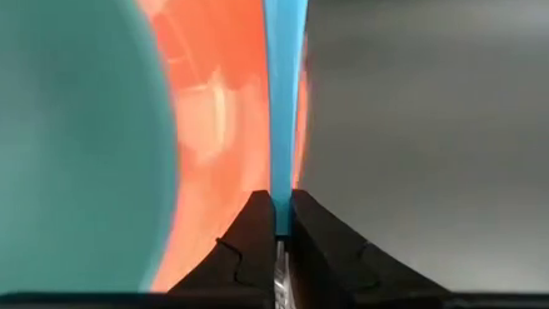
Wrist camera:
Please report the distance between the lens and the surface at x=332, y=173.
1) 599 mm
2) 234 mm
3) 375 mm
2)
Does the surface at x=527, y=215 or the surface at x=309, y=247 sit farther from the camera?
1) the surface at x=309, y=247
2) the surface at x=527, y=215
2)
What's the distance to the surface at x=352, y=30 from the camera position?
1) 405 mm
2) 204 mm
2)
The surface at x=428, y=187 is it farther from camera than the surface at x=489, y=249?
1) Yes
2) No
2)
